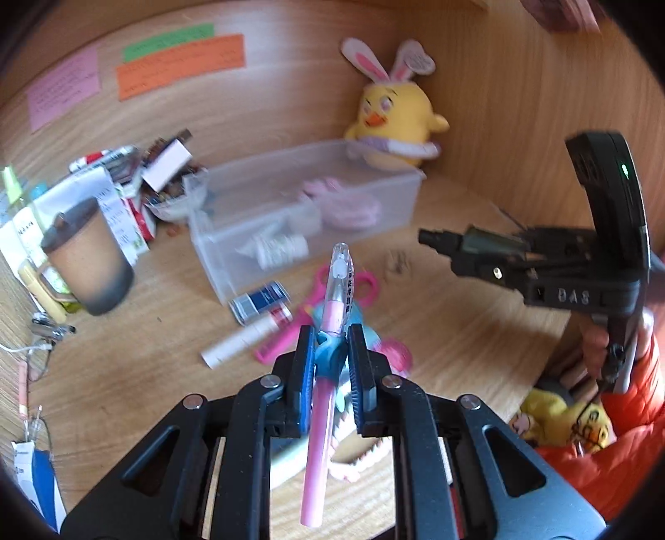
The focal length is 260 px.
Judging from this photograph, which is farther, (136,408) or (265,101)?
(265,101)

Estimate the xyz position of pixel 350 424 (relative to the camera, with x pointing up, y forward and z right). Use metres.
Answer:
(-0.101, 0.143, 0.012)

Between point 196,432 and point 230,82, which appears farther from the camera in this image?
point 230,82

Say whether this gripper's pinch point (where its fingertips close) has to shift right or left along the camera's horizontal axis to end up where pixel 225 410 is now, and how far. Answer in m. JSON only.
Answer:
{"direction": "left", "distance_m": 0.034}

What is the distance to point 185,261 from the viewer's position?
27.5cm

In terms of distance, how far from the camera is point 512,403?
149 millimetres

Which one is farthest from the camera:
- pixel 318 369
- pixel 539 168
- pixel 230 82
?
pixel 230 82

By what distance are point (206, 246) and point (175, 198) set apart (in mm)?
168

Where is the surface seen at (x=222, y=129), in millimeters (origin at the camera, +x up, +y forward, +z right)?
(230, 349, -181)

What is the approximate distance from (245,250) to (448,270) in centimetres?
21.1

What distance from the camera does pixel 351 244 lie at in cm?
29.1

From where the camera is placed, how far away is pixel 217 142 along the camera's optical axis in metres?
0.36

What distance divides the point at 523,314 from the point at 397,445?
244mm

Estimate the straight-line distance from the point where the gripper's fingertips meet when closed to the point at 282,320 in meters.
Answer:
0.09

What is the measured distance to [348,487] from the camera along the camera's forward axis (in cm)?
11.9

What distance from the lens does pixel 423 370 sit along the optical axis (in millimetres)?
182

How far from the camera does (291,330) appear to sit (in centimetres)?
20.2

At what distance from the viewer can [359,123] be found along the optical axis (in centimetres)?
41.8

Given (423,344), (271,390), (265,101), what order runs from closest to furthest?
(271,390) → (423,344) → (265,101)

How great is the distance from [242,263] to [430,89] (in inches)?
18.14

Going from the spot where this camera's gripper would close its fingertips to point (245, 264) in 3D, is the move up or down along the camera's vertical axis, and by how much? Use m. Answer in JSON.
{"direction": "up", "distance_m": 0.039}

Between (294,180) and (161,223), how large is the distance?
0.736 feet

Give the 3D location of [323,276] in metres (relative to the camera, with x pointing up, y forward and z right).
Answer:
(-0.008, 0.252, -0.009)

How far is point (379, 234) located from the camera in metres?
0.30

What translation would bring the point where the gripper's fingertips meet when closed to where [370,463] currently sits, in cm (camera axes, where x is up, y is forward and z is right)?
(-9.4, 0.0, 2.5)

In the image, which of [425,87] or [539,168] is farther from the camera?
[425,87]

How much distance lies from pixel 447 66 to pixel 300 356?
19.92 inches
